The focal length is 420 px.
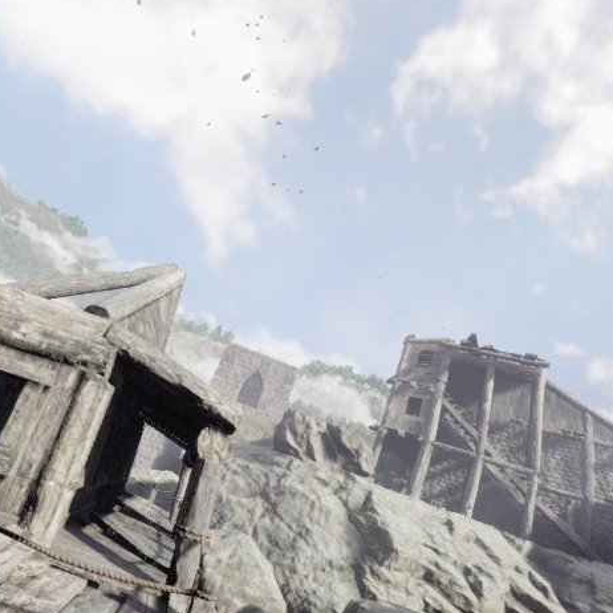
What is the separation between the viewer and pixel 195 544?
5.54 m

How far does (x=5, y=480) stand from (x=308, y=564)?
36.2 feet

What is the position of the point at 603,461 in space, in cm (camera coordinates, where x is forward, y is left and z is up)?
(2101, -1434, -763)

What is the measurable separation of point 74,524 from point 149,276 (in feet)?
19.4

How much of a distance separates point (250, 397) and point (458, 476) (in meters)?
20.4

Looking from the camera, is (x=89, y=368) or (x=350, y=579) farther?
(x=350, y=579)

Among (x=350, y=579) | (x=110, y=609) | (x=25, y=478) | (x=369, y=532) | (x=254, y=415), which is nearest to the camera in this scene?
(x=110, y=609)

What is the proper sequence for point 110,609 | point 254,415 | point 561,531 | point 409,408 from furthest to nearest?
1. point 254,415
2. point 409,408
3. point 561,531
4. point 110,609

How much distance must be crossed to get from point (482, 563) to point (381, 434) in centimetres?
822

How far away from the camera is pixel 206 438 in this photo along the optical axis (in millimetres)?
6297

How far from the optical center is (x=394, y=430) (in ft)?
71.5

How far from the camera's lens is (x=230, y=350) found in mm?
33312

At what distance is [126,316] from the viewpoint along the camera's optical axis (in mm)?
7307

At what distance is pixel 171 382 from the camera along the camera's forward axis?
248 inches

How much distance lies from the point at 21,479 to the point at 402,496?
15.1 metres

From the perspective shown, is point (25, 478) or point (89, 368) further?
point (89, 368)

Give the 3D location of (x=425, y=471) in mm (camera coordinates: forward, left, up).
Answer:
(20333, -5689, -8075)

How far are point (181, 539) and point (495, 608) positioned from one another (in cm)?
1255

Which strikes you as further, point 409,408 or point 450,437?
point 409,408

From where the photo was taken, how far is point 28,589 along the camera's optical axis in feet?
13.5

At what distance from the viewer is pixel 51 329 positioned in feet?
19.9

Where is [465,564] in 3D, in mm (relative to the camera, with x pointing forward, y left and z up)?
(13941, -5265, -8676)

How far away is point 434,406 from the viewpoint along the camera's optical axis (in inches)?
862
